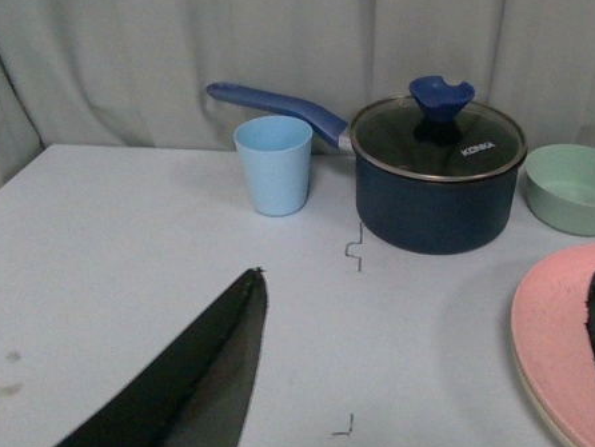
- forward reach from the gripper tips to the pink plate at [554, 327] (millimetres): 215
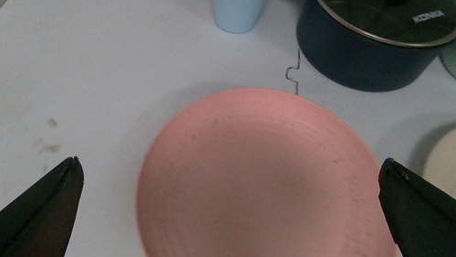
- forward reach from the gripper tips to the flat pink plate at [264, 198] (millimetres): 165
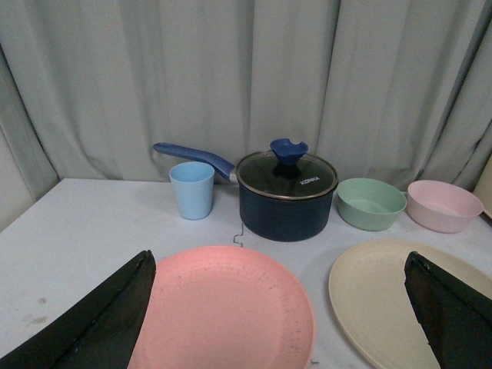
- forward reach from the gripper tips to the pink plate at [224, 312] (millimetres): 176
